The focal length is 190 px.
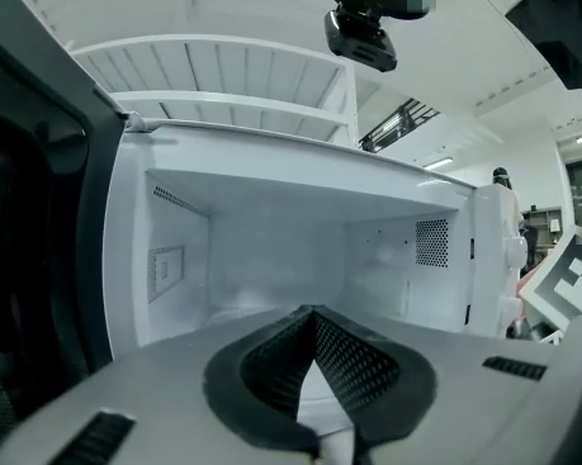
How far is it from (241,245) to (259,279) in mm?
76

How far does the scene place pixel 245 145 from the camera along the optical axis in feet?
0.361

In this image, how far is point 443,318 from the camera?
0.178m

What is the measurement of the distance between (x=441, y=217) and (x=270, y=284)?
316mm

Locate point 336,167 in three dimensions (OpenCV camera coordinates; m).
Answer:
(0.031, -0.045, 0.125)

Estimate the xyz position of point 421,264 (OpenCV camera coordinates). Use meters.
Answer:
(0.166, 0.044, 0.212)

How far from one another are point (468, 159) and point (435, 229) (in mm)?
4716

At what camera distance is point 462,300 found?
0.164m

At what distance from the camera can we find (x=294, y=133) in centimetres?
100.7

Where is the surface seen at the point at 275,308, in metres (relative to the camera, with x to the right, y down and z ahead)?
(-0.032, 0.155, 0.379)

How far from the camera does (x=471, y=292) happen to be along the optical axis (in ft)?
0.539

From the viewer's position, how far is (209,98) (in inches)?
27.35

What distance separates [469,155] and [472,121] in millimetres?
1497

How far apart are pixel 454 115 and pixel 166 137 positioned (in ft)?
10.520

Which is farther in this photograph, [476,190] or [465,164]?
[465,164]

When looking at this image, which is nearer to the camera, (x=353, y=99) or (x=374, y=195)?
(x=374, y=195)

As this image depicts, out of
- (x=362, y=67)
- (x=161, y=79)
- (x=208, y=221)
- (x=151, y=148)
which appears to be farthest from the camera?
(x=362, y=67)

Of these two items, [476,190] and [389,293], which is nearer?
[476,190]

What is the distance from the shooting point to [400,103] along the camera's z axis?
3346 millimetres

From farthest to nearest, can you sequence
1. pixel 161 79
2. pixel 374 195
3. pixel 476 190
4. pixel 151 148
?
pixel 161 79 > pixel 476 190 > pixel 374 195 > pixel 151 148

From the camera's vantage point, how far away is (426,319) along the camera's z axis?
0.654 feet

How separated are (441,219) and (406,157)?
4.847m

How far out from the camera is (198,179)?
0.119 metres
